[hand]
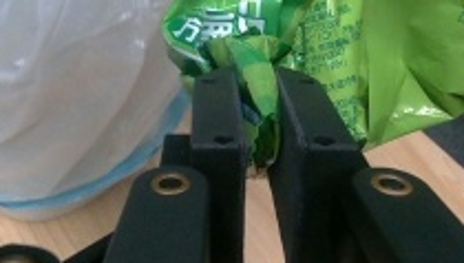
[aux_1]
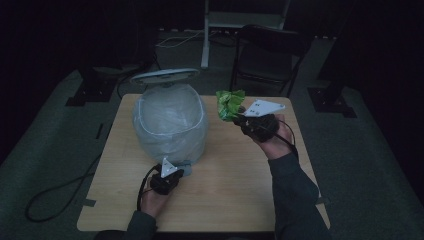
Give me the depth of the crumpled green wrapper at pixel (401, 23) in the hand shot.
Looks like 124 mm.

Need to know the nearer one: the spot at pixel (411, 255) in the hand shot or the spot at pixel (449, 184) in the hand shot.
Closer: the spot at pixel (411, 255) in the hand shot

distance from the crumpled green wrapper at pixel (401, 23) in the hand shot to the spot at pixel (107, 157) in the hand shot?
Best guess: 193 mm.

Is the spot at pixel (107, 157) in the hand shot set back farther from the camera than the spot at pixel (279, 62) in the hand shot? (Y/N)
Y

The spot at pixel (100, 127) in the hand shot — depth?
Depth: 230 mm.

